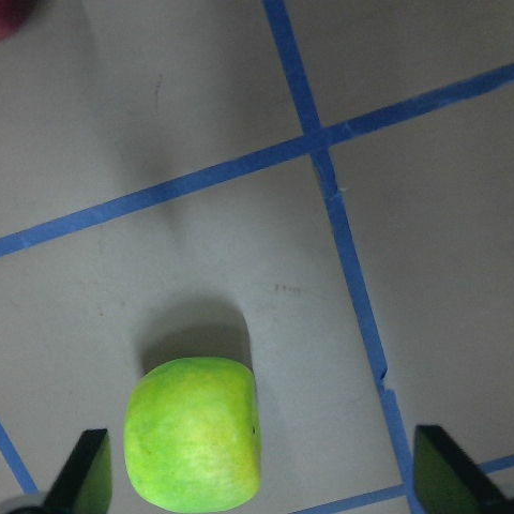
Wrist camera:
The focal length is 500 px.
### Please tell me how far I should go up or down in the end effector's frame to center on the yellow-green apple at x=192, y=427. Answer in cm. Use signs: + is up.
-2.9

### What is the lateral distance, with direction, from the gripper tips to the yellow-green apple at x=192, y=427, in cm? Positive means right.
-2.6

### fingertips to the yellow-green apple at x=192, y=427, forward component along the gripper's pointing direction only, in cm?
6.9

